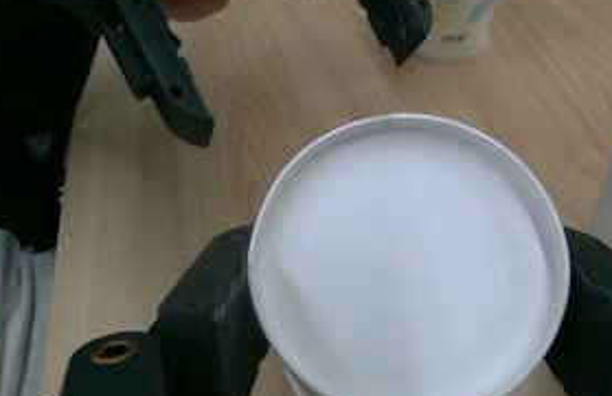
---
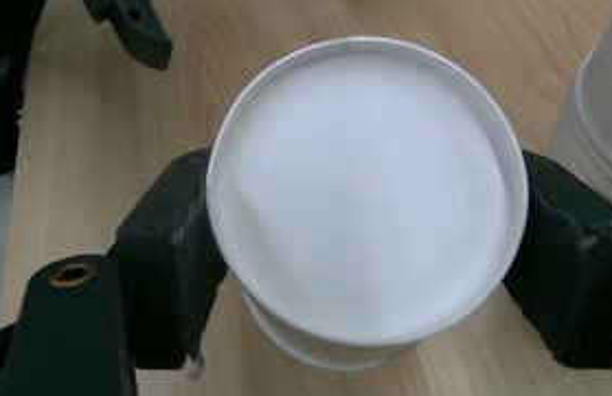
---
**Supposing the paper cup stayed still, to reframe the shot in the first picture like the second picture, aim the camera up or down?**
Down.

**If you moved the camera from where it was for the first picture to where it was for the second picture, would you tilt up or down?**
Down.

